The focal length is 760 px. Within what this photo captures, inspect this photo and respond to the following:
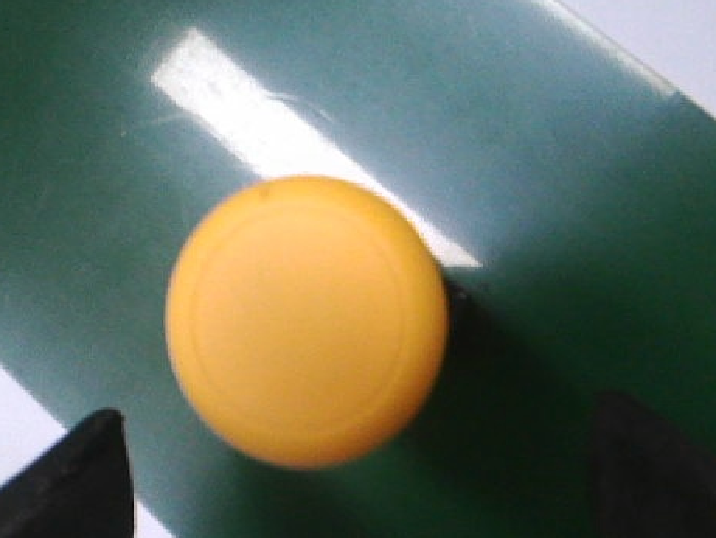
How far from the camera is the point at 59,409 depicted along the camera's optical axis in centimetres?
18.2

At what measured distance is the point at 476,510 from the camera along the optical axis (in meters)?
0.17

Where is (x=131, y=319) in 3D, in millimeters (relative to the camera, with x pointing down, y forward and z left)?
(12, 182, 54)

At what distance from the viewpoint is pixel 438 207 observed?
0.17 m

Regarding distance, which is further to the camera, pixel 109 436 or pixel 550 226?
pixel 550 226

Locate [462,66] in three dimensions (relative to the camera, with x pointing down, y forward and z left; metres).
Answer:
(-0.046, 0.175, -0.024)

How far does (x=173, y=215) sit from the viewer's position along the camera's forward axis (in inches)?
7.16

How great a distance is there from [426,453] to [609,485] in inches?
2.62

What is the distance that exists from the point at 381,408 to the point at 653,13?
19.5 cm

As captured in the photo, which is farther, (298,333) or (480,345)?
(480,345)

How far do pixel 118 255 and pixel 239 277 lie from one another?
0.303 ft

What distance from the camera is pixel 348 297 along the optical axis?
0.10m

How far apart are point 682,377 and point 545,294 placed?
3.3cm

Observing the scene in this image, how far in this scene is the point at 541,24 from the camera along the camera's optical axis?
17.3cm

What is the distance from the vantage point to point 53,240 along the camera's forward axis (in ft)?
0.61

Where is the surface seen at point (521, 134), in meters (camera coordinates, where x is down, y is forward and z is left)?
(-0.030, 0.172, -0.037)

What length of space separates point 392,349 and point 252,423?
2.1cm

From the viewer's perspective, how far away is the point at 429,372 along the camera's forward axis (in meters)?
0.10

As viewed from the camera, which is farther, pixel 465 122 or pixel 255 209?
pixel 465 122

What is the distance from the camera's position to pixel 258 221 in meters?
0.10

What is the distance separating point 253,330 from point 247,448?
16mm
